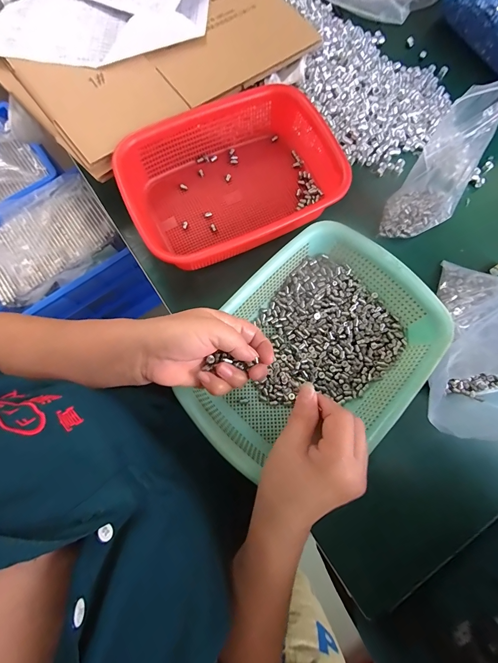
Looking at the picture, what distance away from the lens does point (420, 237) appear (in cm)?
48.3

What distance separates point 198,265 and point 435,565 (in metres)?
0.48

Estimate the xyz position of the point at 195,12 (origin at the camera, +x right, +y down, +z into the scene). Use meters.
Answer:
(-0.083, -0.496, 0.486)

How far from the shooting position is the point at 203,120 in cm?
44.5

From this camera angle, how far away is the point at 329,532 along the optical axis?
0.46 m

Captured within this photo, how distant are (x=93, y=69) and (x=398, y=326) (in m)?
0.56

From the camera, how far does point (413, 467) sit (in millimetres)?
466

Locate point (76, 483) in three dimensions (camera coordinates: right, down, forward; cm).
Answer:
(-11.3, 10.0, 20.6)

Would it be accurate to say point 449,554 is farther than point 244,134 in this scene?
No

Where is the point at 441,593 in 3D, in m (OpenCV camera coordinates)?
(0.233, 0.316, 0.378)

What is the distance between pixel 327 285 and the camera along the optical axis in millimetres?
422

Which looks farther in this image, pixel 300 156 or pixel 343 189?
pixel 300 156

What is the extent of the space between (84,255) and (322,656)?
1.15m

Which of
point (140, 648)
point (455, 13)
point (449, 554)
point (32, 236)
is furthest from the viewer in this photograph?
point (32, 236)

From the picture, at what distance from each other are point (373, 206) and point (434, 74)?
0.897 ft

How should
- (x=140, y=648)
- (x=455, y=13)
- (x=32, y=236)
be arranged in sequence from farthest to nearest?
(x=32, y=236) → (x=455, y=13) → (x=140, y=648)

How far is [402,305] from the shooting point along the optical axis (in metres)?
0.41

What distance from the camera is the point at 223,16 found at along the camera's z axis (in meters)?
0.49

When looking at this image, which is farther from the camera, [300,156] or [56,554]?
[300,156]

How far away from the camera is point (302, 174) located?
1.588ft

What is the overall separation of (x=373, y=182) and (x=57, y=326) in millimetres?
497

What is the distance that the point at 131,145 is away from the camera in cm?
42.6
